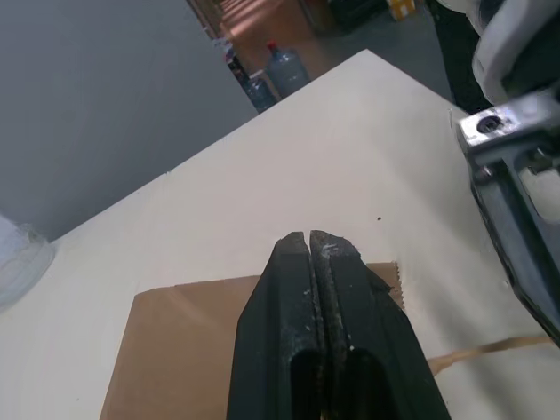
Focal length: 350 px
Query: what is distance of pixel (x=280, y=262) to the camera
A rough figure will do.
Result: Maybe 0.08 m.
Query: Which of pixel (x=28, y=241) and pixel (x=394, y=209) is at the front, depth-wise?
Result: I'd say pixel (x=394, y=209).
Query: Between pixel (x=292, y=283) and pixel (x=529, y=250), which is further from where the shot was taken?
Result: Pixel (x=529, y=250) is farther.
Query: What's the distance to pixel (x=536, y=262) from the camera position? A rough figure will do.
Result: That's 0.10 m.
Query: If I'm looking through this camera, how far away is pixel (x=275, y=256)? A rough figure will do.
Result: 0.08 m from the camera.
